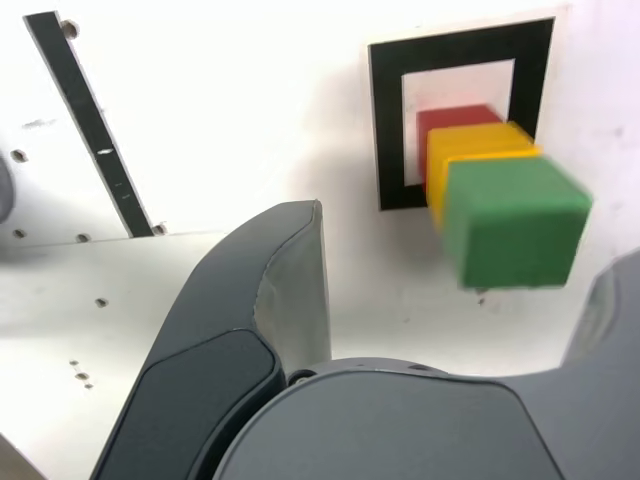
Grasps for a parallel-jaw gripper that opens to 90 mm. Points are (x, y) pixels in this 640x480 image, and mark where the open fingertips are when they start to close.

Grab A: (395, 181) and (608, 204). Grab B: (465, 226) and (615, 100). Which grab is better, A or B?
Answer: A

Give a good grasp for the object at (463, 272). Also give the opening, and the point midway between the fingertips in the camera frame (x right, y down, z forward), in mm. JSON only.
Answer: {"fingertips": [[434, 281], [585, 125]], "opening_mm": 86, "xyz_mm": [76, -11, 162]}

